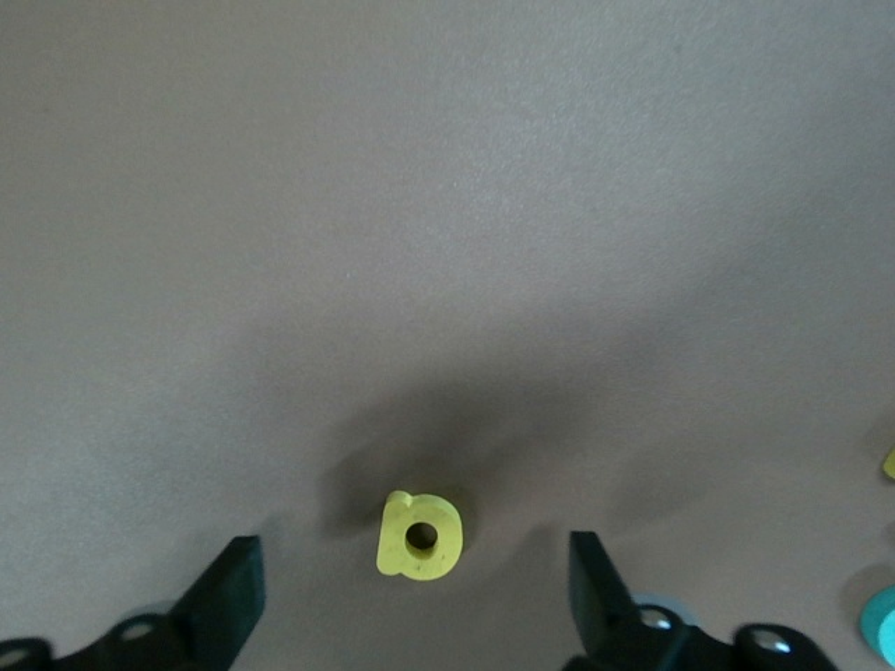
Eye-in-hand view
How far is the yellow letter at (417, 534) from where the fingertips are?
approx. 0.5 cm
